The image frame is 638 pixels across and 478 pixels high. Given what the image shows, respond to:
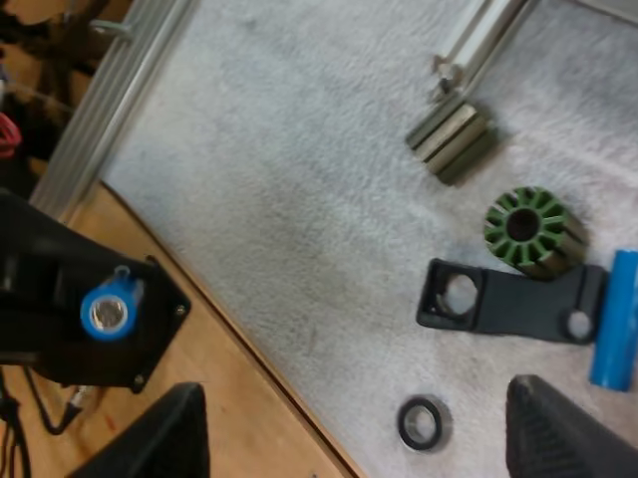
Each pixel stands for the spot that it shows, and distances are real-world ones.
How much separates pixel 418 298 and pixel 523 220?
0.293ft

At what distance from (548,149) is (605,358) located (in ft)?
0.388

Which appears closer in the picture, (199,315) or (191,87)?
(199,315)

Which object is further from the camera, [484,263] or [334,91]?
[334,91]

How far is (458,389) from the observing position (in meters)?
0.335

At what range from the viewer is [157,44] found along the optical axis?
58.6cm

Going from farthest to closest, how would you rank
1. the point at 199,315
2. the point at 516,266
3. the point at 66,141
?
the point at 66,141, the point at 199,315, the point at 516,266

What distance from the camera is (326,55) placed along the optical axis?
458 millimetres

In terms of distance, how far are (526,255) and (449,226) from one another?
78 millimetres

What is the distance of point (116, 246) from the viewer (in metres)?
0.574

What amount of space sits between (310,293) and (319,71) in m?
0.171

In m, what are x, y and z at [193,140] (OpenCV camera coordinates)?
(-0.116, -0.095, 0.535)

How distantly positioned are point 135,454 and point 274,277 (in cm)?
35.4

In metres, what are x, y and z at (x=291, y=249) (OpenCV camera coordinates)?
(-0.025, 0.001, 0.435)

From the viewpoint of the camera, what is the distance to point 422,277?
0.365 m

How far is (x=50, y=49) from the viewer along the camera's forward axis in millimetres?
2086

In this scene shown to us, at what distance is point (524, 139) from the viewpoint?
345 millimetres

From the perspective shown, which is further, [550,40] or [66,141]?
[66,141]

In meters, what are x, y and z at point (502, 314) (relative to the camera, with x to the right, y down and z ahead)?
(0.092, 0.034, 0.316)

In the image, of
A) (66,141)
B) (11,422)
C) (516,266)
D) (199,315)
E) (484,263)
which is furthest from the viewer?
(66,141)

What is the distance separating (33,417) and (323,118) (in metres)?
0.400

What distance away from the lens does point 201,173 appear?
1.698ft

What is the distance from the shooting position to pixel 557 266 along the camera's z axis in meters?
0.294
